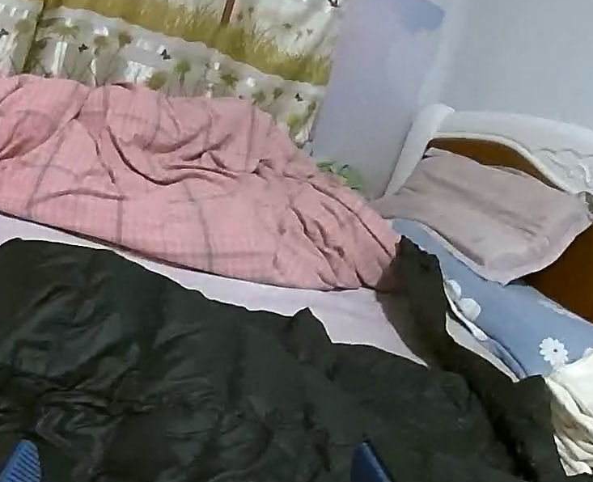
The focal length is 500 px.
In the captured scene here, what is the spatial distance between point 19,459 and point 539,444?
1.633 feet

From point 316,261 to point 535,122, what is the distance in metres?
0.988

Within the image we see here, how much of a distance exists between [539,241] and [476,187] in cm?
28.3

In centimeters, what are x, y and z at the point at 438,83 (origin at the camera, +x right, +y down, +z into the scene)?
(52.9, -57.2, 169.9)

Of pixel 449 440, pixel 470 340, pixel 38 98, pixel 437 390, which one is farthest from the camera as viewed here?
pixel 470 340

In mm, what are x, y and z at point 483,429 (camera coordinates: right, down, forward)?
(203, 185, 467)

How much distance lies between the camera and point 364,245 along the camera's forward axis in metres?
0.816

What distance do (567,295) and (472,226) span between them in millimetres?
318

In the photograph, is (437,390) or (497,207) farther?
(497,207)

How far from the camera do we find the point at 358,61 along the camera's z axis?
1.551 metres

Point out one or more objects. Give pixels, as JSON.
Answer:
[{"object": "large black padded jacket", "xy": [194, 416]}]

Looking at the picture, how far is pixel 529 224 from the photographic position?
1.104 m

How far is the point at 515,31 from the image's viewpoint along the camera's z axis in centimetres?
147.9

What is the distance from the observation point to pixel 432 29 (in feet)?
5.334

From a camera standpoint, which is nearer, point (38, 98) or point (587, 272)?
point (38, 98)

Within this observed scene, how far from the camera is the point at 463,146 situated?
59.79 inches

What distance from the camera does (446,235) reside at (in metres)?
1.115

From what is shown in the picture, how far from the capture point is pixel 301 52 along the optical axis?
137.1 centimetres
